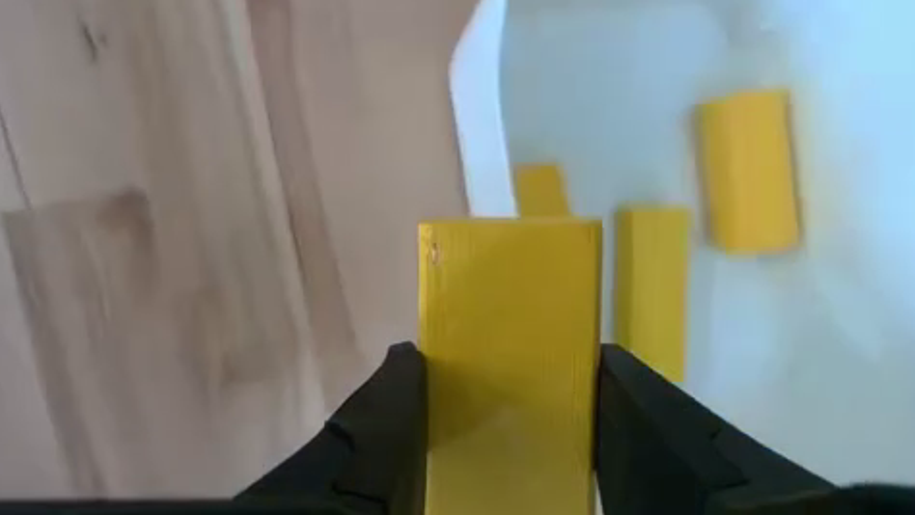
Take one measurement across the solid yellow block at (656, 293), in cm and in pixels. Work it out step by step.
Physical size ≈ 3.1 cm
Endpoints: (614, 292), (686, 294)
Size in pixels = √((686 − 614)² + (294 − 292)²) = 72 px
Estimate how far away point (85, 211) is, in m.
0.213
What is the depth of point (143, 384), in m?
0.223
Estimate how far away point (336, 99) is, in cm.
23.3
